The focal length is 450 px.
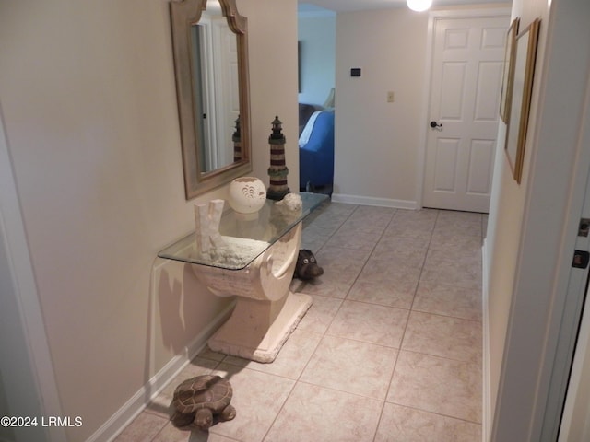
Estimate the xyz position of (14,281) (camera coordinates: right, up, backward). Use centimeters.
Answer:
(-84, -18, -135)

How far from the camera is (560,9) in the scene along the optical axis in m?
1.10

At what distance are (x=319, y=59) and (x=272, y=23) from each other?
3981mm

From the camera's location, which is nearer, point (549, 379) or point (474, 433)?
point (549, 379)

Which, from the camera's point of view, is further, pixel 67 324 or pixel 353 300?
pixel 353 300

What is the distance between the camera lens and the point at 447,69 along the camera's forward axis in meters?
4.33

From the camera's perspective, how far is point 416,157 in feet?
15.2

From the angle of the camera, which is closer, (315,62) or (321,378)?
(321,378)

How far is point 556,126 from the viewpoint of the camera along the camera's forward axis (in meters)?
1.16

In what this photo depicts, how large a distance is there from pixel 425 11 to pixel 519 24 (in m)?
2.18

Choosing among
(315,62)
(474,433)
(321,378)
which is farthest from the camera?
(315,62)

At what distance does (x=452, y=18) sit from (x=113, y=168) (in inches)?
145

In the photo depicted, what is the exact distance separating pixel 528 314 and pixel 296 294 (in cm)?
174

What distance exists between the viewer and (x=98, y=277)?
5.42ft

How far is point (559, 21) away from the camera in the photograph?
1.10m

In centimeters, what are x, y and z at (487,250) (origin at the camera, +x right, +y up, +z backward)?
(141, -22, -332)

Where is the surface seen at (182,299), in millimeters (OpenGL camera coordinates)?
(-548, -383, -2193)

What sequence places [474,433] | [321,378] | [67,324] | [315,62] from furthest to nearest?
[315,62] > [321,378] > [474,433] > [67,324]

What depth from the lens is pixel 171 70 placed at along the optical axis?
1.93m

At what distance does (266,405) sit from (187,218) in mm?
930

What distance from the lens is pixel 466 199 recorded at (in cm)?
466

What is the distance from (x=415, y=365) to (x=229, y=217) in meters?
1.21

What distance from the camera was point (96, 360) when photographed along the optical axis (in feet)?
5.53
